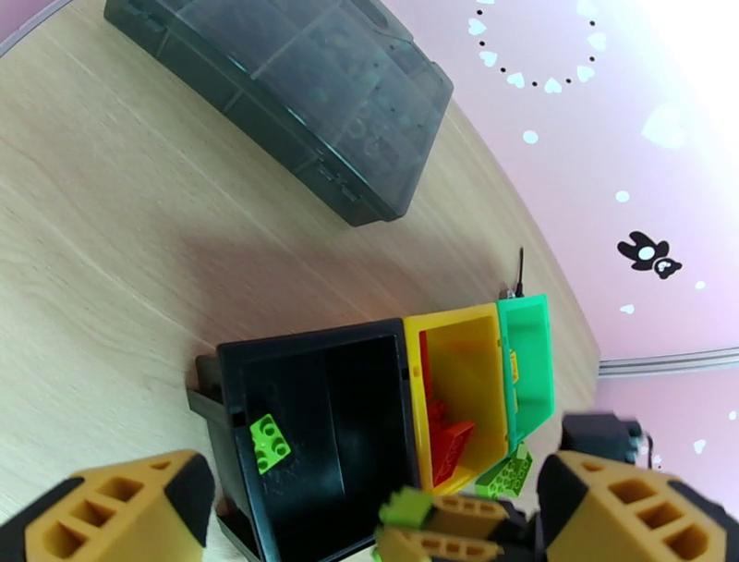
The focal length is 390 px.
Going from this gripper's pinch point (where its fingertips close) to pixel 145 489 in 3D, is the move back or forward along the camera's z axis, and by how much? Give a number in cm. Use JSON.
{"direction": "back", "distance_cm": 2.6}

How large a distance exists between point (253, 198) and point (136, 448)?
0.19 meters

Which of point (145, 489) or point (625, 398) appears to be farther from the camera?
point (625, 398)

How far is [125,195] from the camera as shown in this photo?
0.20 metres

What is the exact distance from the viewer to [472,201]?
46.9cm

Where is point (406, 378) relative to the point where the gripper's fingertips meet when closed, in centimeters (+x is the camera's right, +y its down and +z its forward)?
(1.9, 0.8, 14.8)

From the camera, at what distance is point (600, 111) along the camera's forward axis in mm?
398

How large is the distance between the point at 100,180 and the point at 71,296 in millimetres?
73

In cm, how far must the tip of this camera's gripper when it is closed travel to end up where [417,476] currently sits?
16.5

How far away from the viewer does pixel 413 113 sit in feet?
1.02

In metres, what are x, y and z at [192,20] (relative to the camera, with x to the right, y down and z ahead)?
(-0.114, -0.169, 0.178)

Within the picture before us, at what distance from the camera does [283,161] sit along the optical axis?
0.28 meters

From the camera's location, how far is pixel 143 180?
209 millimetres

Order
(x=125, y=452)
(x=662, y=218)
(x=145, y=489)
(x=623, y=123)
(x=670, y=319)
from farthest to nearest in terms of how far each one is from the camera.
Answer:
1. (x=670, y=319)
2. (x=662, y=218)
3. (x=623, y=123)
4. (x=125, y=452)
5. (x=145, y=489)

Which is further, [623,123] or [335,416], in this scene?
[623,123]

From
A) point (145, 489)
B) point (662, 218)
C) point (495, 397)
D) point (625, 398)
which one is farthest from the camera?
point (625, 398)

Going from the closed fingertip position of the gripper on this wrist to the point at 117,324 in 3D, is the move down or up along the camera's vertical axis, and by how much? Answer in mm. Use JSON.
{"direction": "up", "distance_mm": 27}

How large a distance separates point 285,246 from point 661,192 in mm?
538

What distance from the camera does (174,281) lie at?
0.22 metres

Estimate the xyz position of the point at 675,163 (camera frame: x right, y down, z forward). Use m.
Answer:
(0.430, -0.177, 0.394)

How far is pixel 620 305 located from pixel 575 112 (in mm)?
448

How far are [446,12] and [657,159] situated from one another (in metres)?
0.35

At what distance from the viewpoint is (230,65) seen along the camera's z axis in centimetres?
20.1

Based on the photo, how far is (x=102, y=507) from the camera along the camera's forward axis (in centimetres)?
5.3

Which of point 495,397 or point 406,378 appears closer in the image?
point 406,378

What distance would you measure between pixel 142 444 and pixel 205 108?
23.2 cm

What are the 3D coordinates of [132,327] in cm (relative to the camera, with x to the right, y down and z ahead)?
(-14.4, 2.4, 19.8)
